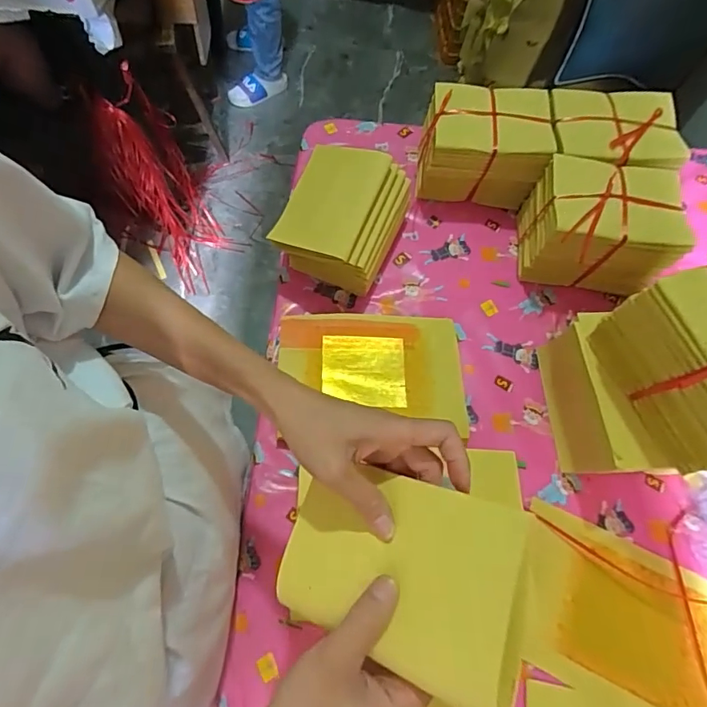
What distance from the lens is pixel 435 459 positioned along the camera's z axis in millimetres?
364

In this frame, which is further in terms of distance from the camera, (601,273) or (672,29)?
(672,29)

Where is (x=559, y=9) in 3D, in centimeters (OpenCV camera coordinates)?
(49.6, -84.2, 113.5)

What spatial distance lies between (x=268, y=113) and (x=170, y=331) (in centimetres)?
158.4

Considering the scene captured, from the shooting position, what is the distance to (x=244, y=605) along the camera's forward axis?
549 millimetres

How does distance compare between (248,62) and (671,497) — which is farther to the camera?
(248,62)

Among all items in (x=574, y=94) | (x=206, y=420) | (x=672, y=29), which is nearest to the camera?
(x=206, y=420)

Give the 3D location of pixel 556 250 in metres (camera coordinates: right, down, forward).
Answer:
(0.254, -0.136, 0.629)

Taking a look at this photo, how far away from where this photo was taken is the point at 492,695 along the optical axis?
292mm

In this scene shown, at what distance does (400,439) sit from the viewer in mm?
346

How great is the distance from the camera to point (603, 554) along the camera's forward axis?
1.964 feet

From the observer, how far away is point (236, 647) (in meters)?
0.535

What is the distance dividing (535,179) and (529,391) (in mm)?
289

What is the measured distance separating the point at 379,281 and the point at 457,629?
1.525 ft

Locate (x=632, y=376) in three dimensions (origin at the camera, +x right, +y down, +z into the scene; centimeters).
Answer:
(27.9, 1.8, 52.7)

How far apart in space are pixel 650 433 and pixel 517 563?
0.289 m

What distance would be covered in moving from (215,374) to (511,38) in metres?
1.306

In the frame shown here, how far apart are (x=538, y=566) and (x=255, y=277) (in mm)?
1205

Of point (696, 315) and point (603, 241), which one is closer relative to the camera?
point (696, 315)

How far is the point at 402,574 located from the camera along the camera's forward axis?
0.340 meters

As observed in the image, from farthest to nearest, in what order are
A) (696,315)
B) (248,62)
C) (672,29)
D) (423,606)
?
(248,62)
(672,29)
(696,315)
(423,606)

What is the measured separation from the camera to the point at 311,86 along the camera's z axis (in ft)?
5.599

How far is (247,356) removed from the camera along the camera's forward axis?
35.8 cm
